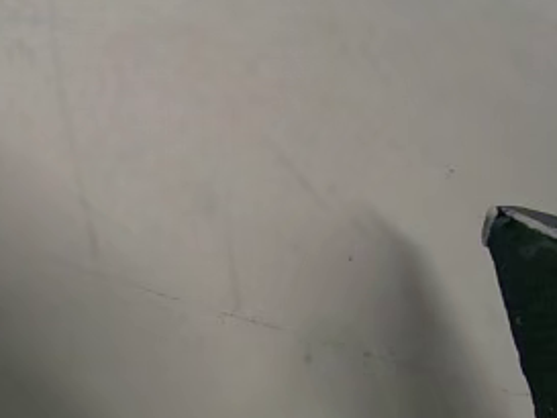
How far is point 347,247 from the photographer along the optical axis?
11.9cm

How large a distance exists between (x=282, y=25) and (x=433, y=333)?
0.193 feet

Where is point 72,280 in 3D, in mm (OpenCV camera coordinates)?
(-27, 10, 105)

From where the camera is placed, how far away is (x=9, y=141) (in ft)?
0.376

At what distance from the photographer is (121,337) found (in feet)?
0.337

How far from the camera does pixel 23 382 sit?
9.6cm

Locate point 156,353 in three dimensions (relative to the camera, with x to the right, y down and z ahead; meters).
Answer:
(-0.016, 0.019, 0.103)

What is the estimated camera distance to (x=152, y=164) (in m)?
0.119

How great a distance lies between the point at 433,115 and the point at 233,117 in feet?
0.110

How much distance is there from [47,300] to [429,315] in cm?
5.2

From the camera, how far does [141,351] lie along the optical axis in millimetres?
103

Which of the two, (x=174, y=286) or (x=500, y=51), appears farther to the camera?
(x=500, y=51)

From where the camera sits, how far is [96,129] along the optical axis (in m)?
0.120

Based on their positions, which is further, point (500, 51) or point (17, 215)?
point (500, 51)

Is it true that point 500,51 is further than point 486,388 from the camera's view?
Yes

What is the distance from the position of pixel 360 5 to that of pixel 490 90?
2.7 centimetres

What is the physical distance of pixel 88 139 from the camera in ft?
0.388

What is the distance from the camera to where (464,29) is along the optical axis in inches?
5.95

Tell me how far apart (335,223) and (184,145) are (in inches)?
0.99

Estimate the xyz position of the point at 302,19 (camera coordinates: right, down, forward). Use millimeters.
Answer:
(4, -33, 143)
